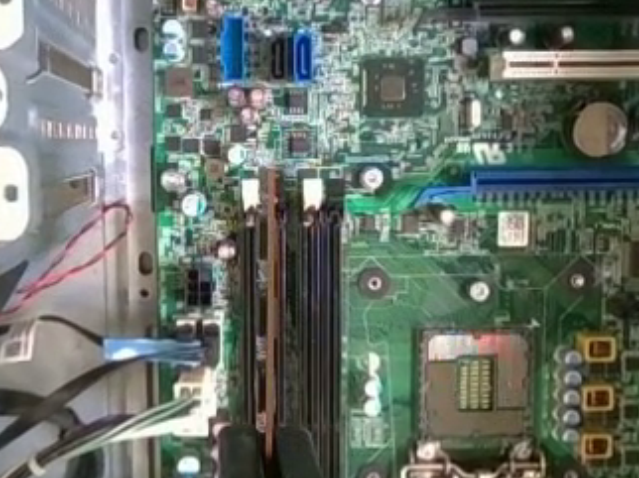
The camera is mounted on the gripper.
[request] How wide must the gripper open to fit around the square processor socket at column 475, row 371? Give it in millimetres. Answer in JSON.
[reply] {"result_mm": 40}
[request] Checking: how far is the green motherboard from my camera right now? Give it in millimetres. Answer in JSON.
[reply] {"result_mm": 285}
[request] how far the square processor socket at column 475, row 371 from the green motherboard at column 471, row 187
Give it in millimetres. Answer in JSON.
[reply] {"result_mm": 69}
